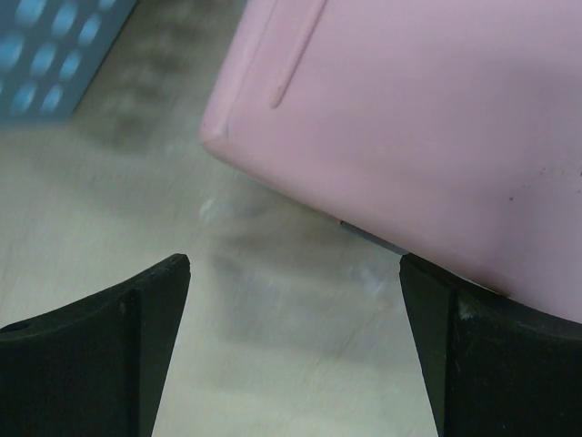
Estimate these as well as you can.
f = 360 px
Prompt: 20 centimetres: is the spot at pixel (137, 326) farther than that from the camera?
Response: nope

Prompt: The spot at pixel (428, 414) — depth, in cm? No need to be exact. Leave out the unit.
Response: 20

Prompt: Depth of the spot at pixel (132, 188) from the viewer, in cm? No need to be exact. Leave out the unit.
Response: 17

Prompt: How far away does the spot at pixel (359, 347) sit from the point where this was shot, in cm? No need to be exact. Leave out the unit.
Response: 19

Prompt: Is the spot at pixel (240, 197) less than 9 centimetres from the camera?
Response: nope

